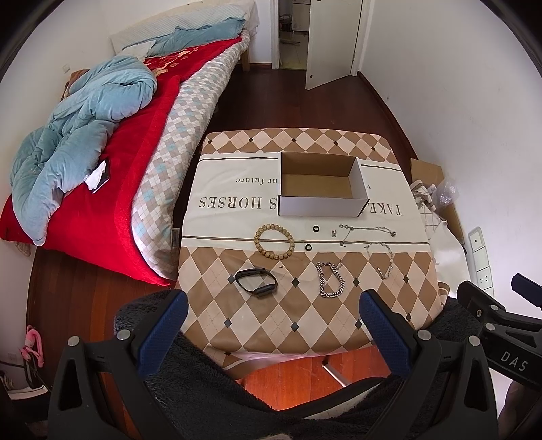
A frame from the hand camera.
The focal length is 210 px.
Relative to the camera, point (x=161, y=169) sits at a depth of 48.8 centimeters.
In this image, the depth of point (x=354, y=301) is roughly 35.8 centimeters.
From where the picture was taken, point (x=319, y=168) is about 46.7 centimeters away.
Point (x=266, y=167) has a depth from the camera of 49.9 centimeters.
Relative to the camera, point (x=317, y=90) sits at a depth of 150.7 centimeters.
